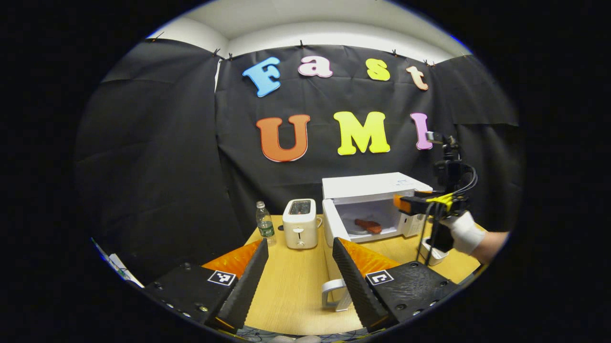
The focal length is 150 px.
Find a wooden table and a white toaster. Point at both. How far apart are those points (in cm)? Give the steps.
Wooden table: pixel (296, 286), depth ≈ 32.1 cm
White toaster: pixel (299, 224), depth ≈ 47.2 cm
Gap across the image ≈ 17.9 cm
Depth gap = 47.2 - 32.1 = 15.1 cm
Total distance = sqrt(gap across the image^2 + depth gap^2) = sqrt(17.9^2 + 15.1^2) = 23.4 cm
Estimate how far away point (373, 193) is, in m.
0.44
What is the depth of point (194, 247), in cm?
55.5
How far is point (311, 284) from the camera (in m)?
0.33
